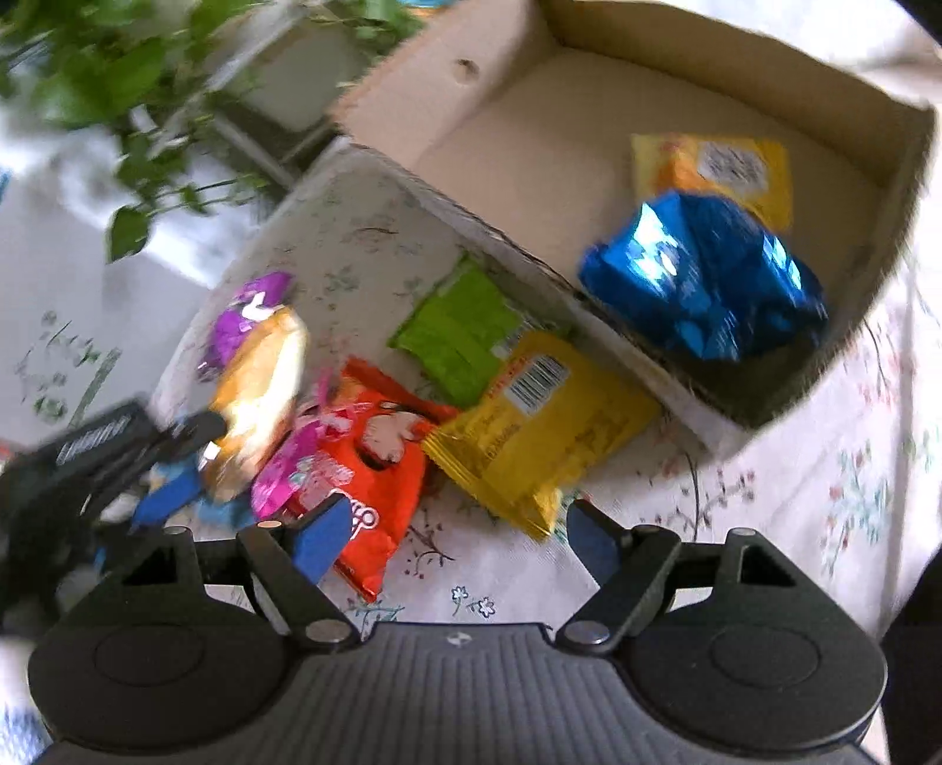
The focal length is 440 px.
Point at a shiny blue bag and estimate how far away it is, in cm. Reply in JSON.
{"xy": [695, 275], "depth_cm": 12.0}
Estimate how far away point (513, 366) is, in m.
0.19
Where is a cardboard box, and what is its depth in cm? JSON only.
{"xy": [508, 112], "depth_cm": 25.9}
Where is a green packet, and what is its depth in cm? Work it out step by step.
Pixel: (463, 333)
Edges: (429, 376), (504, 296)
Span in pixels = √((504 − 429)² + (376 − 296)²) = 110 px
True span ≈ 5.6 cm
Depth = focal length × true span / span in pixels = 440 × 5.6 / 110 = 22.4 cm
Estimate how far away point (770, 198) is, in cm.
15.1
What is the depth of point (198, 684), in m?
0.04
